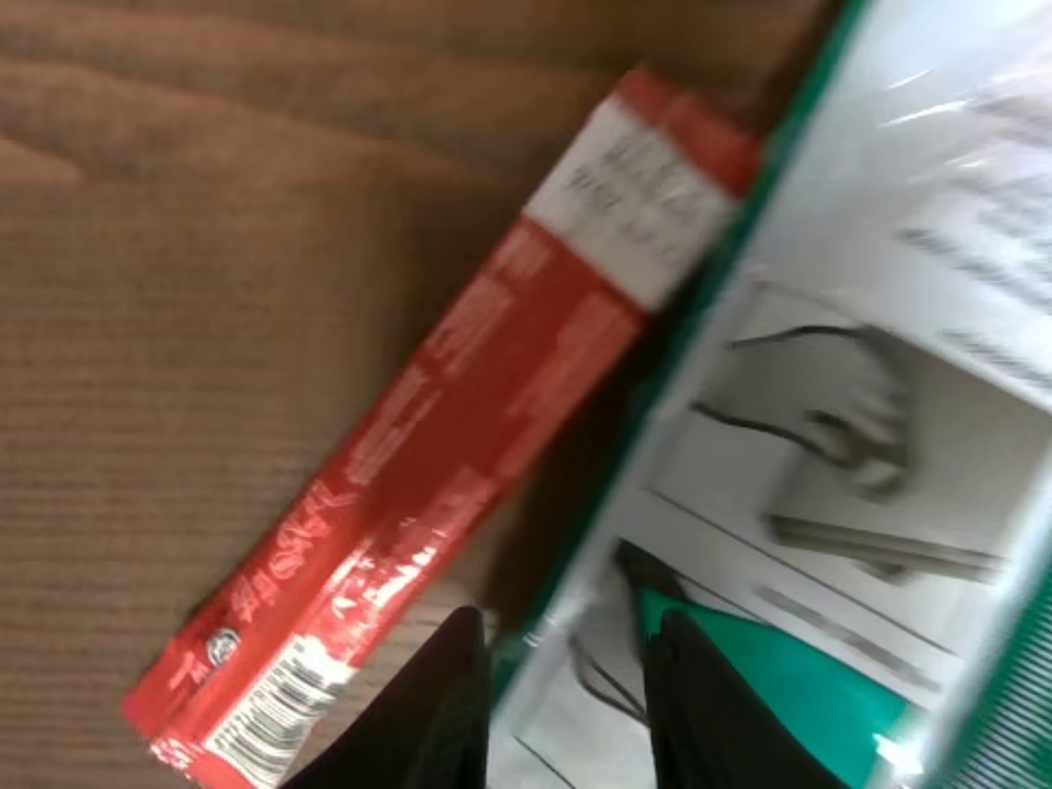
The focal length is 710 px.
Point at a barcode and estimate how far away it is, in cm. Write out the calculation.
Location: (257, 741)
Opposite edges: (254, 687), (308, 731)
Apparent size = √((308 - 254)² + (731 - 687)²) = 70 px
Physical size ≈ 1.3 cm
Distance from the camera = focal length · physical size / apparent size = 710 · 1.3 / 70 = 13.2 cm
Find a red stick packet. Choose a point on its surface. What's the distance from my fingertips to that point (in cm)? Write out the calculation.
Where the fingertips would meet: pixel (554, 646), depth ≈ 9.5 cm
Red stick packet: pixel (632, 207), depth ≈ 12.4 cm
Forward = object depth - fingertip depth = 12.4 - 9.5 = 2.9 cm
Right of the fingertips ≈ 1.3 cm
Down from the fingertips ≈ -6.6 cm
Total distance = √(forward² + right² + down²) = √(2.9² + 1.3² + (-6.6)²) = 7.3 cm
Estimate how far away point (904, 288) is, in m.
0.109
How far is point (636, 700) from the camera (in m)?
0.112
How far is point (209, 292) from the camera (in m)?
0.135
